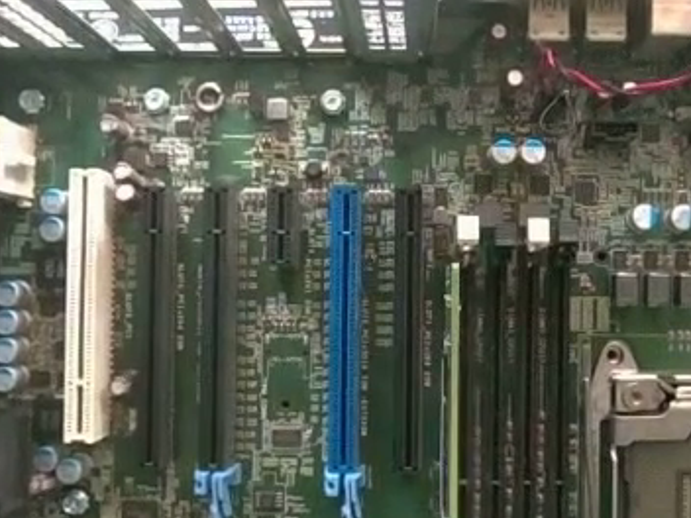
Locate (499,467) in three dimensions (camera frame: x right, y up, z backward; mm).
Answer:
(50, -67, -244)

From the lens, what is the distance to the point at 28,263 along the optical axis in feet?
0.862

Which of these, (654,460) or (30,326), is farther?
(30,326)

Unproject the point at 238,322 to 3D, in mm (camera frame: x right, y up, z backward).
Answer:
(-34, -21, -256)

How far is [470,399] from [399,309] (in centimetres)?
3.7

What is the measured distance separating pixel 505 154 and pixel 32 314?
0.533 feet

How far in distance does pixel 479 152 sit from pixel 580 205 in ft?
0.122

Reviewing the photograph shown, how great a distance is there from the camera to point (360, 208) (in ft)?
0.821

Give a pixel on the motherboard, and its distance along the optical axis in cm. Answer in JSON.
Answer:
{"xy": [281, 383], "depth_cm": 25.4}

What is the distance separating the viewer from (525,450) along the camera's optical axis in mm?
243

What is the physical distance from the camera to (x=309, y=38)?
0.780 feet

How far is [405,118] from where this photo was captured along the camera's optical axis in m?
0.255

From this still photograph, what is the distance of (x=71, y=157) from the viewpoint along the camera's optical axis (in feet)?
0.866

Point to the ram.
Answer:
[454,391]

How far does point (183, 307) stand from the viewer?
25.9cm

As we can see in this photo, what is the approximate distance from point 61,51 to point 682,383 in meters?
0.226

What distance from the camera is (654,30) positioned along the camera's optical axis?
0.221 metres
